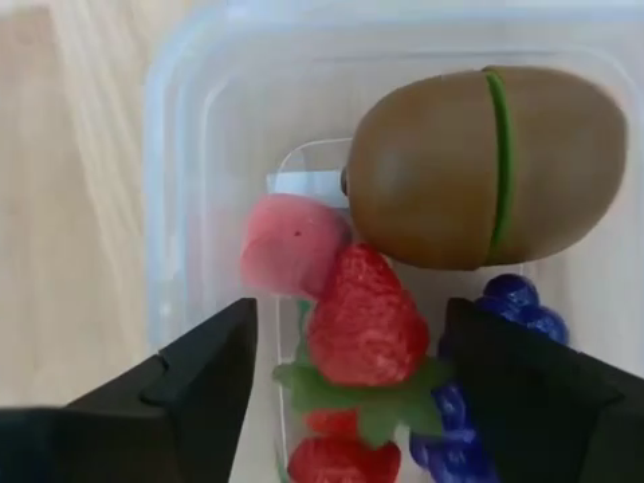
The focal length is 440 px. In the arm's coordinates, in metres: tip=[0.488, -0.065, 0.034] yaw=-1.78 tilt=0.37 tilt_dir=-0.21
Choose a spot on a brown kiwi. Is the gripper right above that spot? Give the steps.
Brown kiwi: at (489, 169)
Where the gripper would land: (356, 321)
Offset right in the image ≈ 0.028 m
Offset up in the image ≈ 0.035 m
Image right, in the arm's axes = (cos(yaw), sin(yaw)) = (cos(-1.78), sin(-1.78)) = (-0.208, -0.978)
Image up, in the arm's axes = (-sin(yaw), cos(yaw)) = (0.978, -0.208)
Move = offset right · image right + offset up · image up = 0.028 · (-0.208, -0.978) + 0.035 · (0.978, -0.208) = (0.028, -0.035) m
New position = tip + move = (0.488, -0.065) + (0.028, -0.035) = (0.516, -0.100) m
Distance to move = √(0.028² + (-0.035)²) = 0.045 m
Lined up (within 0.02 m)? 0.045 ≥ 0.02, so no
